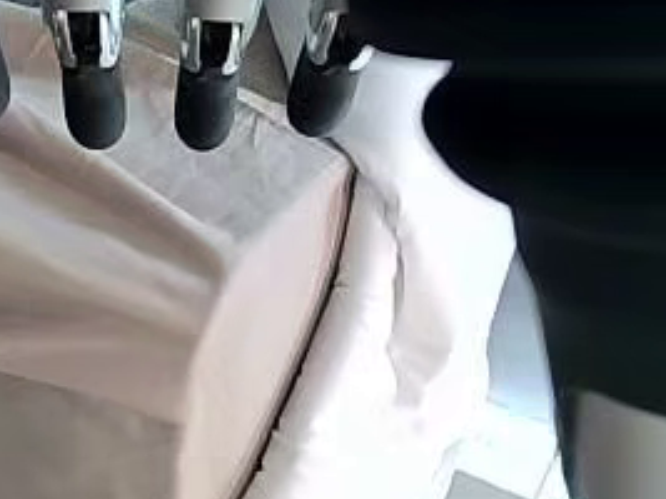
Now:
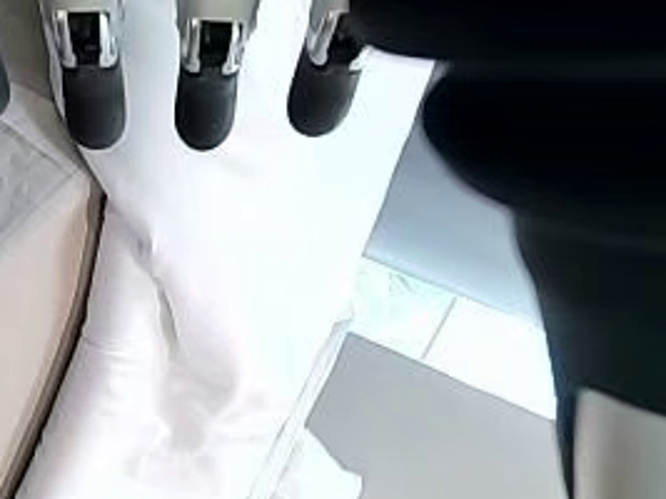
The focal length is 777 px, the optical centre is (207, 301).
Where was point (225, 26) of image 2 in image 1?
on the gripper
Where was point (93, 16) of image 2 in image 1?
on the gripper
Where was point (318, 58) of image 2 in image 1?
on the gripper
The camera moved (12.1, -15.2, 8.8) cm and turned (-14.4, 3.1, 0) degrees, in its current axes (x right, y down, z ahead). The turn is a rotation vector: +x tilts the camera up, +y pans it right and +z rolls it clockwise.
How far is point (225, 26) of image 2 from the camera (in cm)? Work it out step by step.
Match in image 1: it moves with the camera, so can't triangulate
Depth by eye ≈ 14.4 cm
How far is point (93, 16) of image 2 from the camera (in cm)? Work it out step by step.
Match in image 1: it moves with the camera, so can't triangulate
Depth by eye ≈ 14.6 cm
